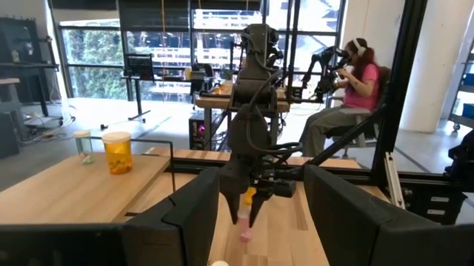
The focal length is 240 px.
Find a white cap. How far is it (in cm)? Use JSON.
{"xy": [114, 137], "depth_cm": 40.0}
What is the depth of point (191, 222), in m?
0.066
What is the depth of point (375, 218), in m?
0.061
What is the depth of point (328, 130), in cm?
222.9
